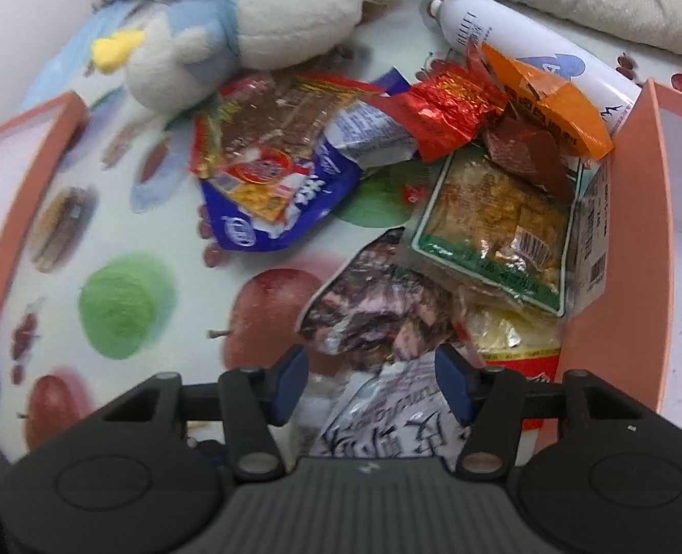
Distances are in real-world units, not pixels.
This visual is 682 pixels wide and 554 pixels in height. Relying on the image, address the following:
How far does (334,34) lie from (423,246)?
205 millimetres

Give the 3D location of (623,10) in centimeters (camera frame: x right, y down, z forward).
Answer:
(27.7, -26.7, 22.9)

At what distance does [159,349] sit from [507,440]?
0.805 feet

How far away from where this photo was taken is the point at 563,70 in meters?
0.208

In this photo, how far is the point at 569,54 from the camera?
205mm

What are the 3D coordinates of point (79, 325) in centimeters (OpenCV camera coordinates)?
(-22.1, 4.3, 26.6)

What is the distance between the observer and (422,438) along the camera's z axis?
0.545ft

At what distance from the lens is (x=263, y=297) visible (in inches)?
9.74

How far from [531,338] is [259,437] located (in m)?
0.190

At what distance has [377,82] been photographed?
0.926 feet

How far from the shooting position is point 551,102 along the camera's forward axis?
0.178 meters

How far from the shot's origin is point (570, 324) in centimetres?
19.4

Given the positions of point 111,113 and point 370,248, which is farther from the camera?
point 111,113

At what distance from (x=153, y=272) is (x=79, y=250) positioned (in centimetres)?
10.4

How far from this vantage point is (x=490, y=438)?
0.206 ft

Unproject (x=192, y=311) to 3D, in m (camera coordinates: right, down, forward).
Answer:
(-0.104, 0.024, 0.253)

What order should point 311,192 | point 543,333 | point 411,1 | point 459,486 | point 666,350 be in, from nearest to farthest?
point 459,486, point 666,350, point 543,333, point 311,192, point 411,1

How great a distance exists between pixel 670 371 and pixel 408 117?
0.241 metres

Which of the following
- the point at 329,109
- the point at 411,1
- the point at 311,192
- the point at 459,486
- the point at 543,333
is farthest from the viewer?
the point at 411,1

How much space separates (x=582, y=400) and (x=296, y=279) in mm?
198

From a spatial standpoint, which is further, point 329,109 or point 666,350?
point 329,109

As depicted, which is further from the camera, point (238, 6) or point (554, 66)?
point (238, 6)

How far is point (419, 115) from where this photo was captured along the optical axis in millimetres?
217
